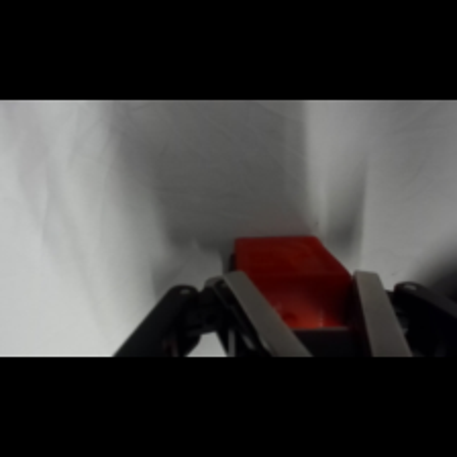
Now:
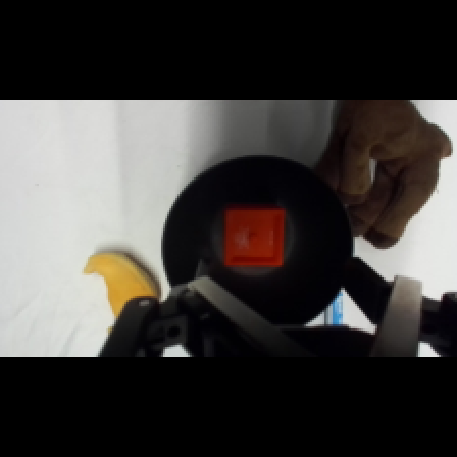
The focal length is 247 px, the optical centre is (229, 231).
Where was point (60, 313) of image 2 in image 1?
out of view
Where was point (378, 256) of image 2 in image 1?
out of view
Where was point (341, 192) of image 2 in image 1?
out of view
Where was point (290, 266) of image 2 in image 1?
out of view
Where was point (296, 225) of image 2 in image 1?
out of view
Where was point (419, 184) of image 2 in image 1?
out of view
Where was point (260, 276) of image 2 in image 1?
out of view
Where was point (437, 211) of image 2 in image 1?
out of view
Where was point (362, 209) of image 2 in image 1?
out of view
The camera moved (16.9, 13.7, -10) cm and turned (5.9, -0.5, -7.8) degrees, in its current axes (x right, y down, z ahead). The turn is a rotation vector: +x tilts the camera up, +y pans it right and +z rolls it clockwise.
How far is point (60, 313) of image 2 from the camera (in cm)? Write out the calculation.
Same point in image 1: out of view, so can't triangulate
Estimated depth ≈ 30.4 cm
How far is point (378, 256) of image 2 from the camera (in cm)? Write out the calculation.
Same point in image 1: out of view, so can't triangulate
Estimated depth ≈ 28.9 cm
